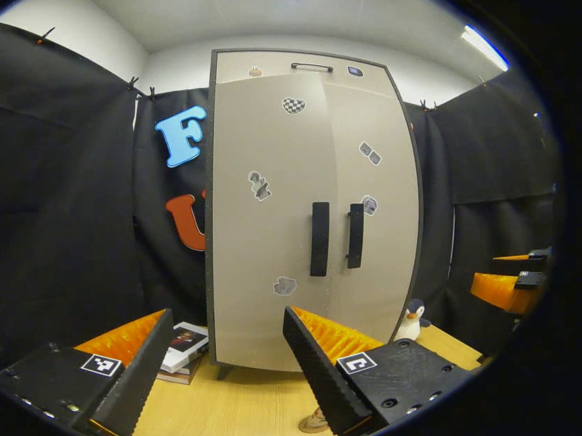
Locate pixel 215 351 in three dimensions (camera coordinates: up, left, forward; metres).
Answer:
(-0.401, 0.168, 0.471)

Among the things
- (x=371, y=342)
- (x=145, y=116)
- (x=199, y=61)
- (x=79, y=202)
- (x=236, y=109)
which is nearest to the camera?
(x=371, y=342)

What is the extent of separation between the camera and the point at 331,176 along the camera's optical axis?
18.05 inches

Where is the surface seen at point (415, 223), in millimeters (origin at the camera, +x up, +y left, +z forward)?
(-16, -327, 517)

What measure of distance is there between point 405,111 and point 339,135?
24.3 cm

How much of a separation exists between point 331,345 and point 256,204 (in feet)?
1.25

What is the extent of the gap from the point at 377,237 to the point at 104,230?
988mm

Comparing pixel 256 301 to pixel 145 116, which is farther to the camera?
pixel 145 116

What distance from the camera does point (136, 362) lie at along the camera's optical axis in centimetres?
5.8

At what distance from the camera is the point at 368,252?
502mm

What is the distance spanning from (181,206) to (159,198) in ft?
0.42

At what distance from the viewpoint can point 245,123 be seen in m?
0.44

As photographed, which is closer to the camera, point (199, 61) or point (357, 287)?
point (357, 287)

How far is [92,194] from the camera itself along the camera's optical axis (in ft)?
2.07

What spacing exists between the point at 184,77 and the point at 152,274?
1.65m

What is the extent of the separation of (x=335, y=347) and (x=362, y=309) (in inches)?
19.20

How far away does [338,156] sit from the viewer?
0.48 m

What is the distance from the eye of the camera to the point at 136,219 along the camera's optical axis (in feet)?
3.10

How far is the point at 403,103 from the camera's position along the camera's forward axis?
0.49 meters

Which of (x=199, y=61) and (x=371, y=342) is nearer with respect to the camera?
(x=371, y=342)

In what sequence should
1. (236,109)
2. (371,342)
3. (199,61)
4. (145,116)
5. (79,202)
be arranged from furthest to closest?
(199,61), (145,116), (79,202), (236,109), (371,342)

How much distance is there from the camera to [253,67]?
1.463 ft

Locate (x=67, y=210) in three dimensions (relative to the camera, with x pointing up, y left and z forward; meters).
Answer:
(0.026, 0.764, 0.500)
